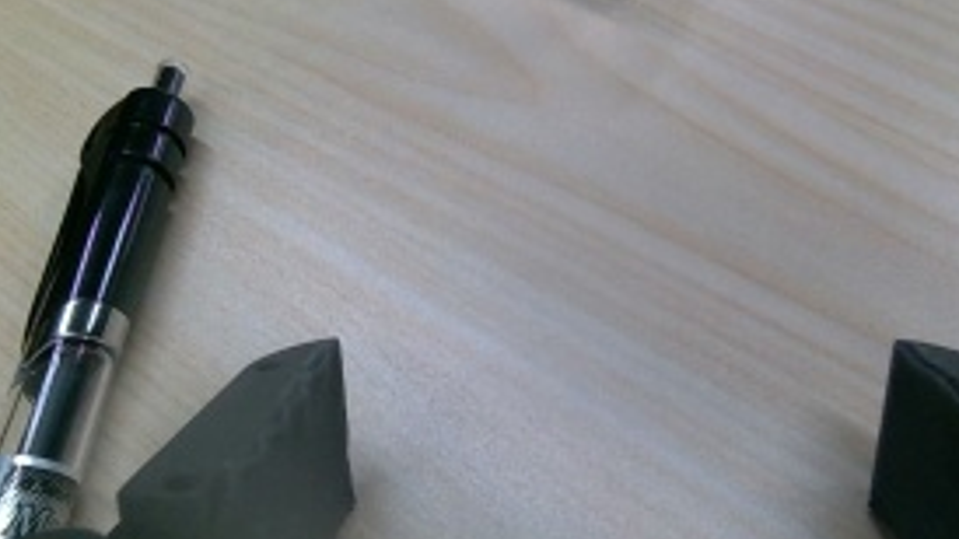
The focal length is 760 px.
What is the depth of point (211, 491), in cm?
6.2
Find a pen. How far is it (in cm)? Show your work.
Position in the image: (96, 281)
Endpoints: (26, 331), (112, 360)
Size in pixels = √((112 - 26)² + (360 - 331)²) = 91 px
True size ≈ 1.3 cm
Distance from the camera = focal length × true size / size in pixels = 760 × 1.3 / 91 = 10.9 cm
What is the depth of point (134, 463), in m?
0.107
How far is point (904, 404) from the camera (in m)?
0.084
